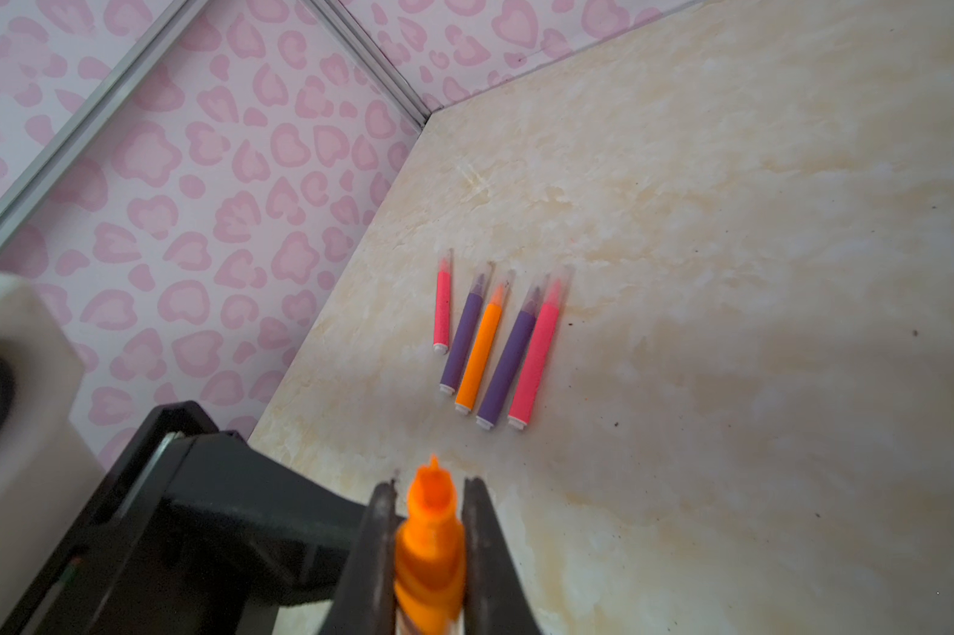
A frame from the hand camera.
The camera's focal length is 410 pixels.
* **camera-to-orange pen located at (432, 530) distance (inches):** 3
